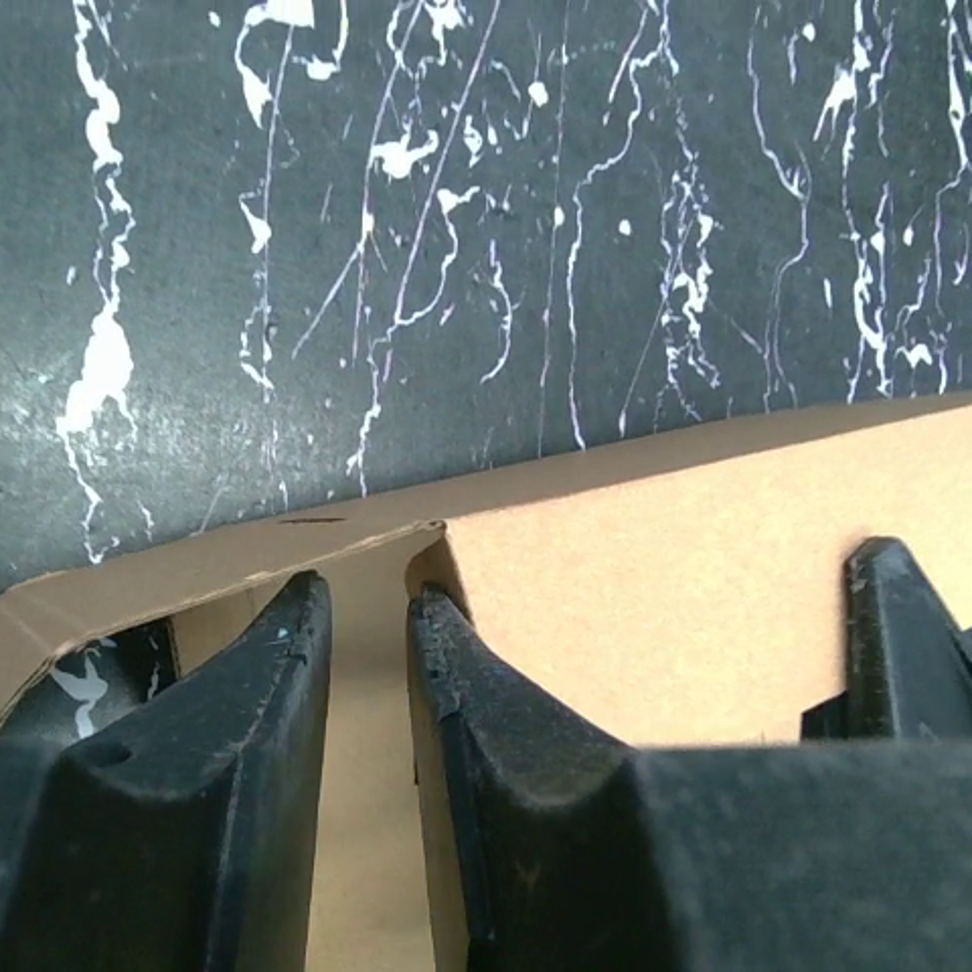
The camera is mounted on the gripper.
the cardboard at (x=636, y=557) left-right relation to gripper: right
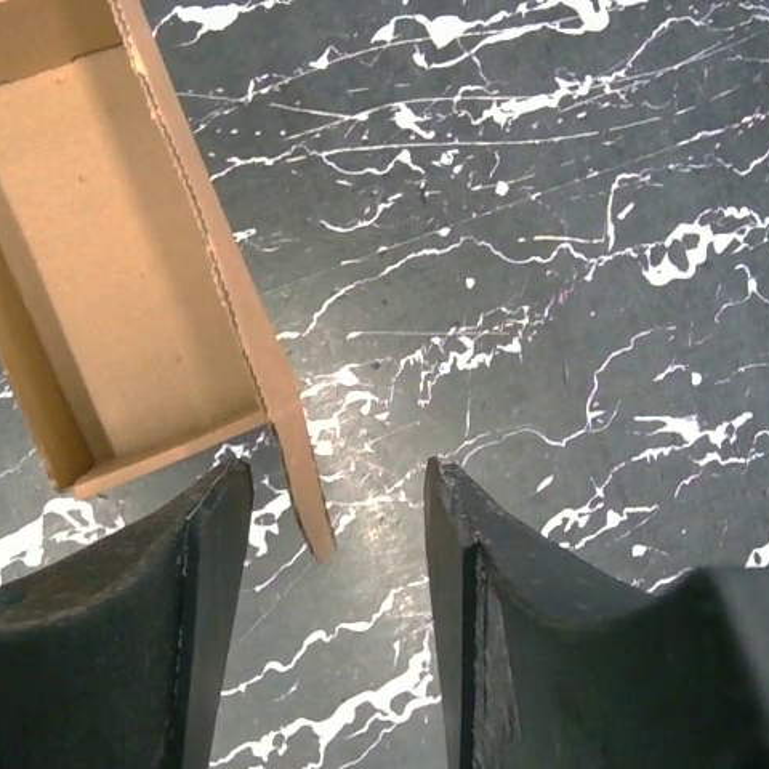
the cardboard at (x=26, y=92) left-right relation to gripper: left
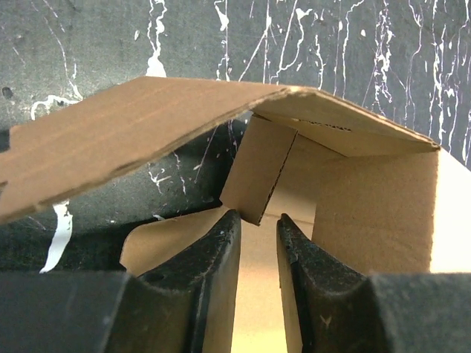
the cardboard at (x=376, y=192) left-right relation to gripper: right
